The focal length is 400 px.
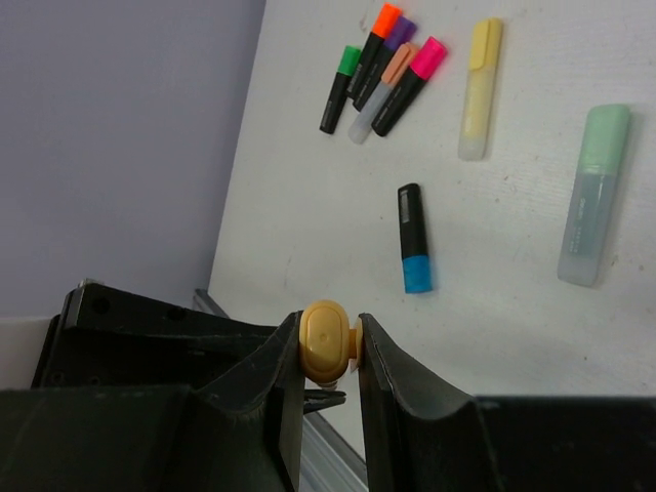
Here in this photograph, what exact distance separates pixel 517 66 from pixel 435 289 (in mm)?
198

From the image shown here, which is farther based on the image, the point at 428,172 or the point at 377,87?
the point at 377,87

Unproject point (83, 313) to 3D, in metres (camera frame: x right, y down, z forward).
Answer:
(-0.108, 0.026, 0.171)

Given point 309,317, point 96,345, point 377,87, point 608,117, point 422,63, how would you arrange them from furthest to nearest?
point 377,87 > point 422,63 > point 608,117 > point 96,345 > point 309,317

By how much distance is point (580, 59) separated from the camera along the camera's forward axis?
28.5cm

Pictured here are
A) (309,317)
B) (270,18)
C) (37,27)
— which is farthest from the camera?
(270,18)

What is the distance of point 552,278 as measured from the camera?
288 millimetres

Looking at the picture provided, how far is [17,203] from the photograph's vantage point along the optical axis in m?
0.605

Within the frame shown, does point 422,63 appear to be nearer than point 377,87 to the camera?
Yes

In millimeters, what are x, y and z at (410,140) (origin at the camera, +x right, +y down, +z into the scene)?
(75, -112, 406)

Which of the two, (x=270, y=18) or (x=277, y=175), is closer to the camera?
(x=277, y=175)

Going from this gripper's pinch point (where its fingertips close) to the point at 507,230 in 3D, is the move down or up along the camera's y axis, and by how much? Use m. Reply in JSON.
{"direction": "up", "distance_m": 0.035}

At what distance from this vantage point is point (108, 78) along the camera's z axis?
2.054ft

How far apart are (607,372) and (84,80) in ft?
2.443

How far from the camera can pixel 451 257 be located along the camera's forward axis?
358 millimetres

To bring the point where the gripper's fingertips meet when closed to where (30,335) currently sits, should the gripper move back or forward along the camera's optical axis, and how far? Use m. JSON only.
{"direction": "forward", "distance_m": 0.024}

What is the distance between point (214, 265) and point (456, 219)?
21.48 inches

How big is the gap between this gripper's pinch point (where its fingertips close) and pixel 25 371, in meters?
0.137

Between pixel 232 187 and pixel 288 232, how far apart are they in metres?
0.226

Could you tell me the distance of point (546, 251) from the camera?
293mm

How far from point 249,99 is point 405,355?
70.7 centimetres

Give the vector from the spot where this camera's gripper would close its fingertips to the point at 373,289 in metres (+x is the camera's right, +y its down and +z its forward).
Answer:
(0.041, 0.022, 0.282)

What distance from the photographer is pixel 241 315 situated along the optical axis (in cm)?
67.3

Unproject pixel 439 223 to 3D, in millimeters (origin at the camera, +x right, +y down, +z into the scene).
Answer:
(95, -26, 371)

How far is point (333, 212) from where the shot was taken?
497 mm

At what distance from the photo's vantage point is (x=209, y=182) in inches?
30.28

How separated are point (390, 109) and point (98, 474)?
0.423 m
